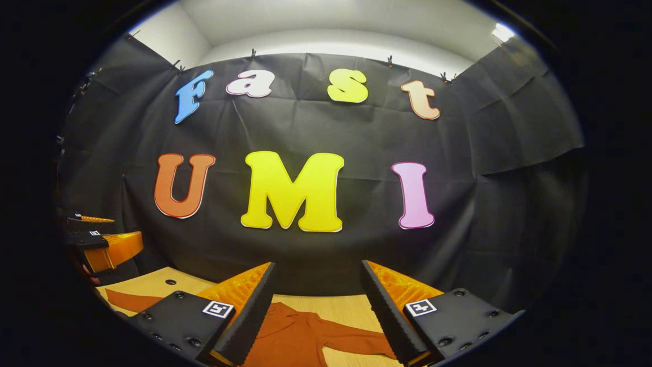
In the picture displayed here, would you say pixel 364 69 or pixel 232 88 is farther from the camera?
pixel 364 69

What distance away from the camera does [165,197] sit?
527 millimetres

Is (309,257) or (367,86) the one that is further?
(367,86)

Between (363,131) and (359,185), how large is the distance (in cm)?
26.0

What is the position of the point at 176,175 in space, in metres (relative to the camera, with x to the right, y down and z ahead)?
(-0.622, -0.039, 0.561)

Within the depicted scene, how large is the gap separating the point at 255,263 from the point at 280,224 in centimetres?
20.6

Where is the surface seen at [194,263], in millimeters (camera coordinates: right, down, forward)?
(-569, 397, 555)

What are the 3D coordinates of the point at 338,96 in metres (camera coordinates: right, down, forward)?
(0.058, -0.442, 0.725)

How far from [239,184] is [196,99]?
0.556 m

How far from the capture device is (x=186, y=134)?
59.1 centimetres

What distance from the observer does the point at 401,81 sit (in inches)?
31.68

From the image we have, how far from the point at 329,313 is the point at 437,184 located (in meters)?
0.738

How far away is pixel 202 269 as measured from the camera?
0.564 metres

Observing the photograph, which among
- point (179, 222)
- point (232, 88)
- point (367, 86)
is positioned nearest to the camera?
point (179, 222)

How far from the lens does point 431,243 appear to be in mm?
649

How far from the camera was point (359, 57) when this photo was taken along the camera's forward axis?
79.3 cm

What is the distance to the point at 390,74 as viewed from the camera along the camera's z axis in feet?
2.651

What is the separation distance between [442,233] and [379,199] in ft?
1.218

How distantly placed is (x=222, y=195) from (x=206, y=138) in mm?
292

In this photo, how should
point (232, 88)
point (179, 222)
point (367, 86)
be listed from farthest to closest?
point (367, 86) → point (232, 88) → point (179, 222)

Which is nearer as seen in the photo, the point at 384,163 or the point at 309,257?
the point at 309,257

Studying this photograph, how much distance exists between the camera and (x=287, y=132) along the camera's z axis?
0.649 m

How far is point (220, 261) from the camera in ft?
1.830
